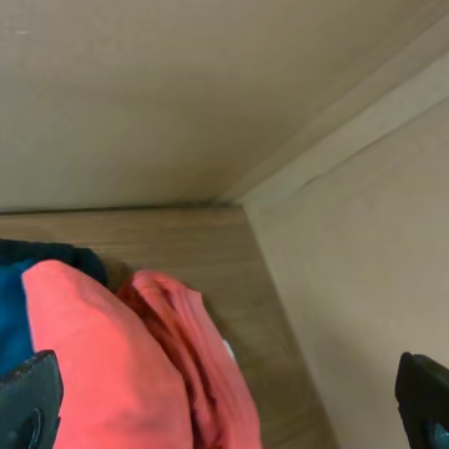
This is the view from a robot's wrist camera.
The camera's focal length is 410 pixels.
How far away from the fingertips is the red garment located at (168, 306)? Roughly is fine. The fingertips are 0.27 m from the red garment located at (168, 306).
How far away from the fingertips is the red fabric located at (124, 412)? Roughly is fine. The fingertips are 0.14 m from the red fabric located at (124, 412).
